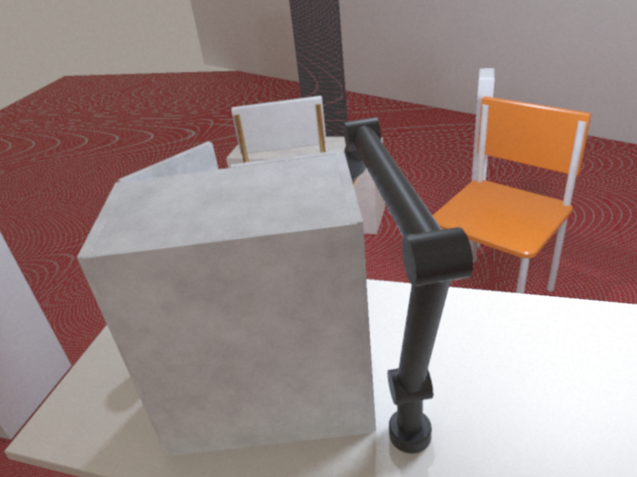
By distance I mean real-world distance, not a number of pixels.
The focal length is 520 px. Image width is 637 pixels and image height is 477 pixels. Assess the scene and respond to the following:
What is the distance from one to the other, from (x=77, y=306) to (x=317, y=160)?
219.7cm

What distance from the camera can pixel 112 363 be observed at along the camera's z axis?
1248mm

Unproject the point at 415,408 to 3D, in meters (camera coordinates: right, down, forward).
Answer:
(0.172, 0.300, 0.939)

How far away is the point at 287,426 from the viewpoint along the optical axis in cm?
100.4

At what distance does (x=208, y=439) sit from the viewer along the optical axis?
1.010 meters

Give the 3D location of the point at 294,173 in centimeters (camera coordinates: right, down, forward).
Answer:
(-4.2, -11.2, 89.6)

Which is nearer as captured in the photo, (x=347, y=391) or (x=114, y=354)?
(x=347, y=391)

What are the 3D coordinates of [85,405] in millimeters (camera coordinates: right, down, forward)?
(-520, 372, 1153)

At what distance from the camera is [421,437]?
38.45 inches

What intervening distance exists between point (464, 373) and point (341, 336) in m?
0.393

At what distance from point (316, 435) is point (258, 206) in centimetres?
48.8

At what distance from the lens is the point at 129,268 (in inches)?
30.11

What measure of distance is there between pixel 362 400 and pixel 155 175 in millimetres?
574

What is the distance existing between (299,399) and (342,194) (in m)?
0.395

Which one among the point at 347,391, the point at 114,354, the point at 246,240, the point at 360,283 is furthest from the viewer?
the point at 114,354

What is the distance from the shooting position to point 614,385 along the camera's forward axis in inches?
42.24

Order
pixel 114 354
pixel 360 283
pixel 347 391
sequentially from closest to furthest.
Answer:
pixel 360 283, pixel 347 391, pixel 114 354

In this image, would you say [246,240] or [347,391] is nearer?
[246,240]

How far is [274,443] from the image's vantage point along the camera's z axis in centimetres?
103.1

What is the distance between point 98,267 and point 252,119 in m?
1.772

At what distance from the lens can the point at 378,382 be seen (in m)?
1.132

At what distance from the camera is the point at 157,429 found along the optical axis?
988mm

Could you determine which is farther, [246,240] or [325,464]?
[325,464]
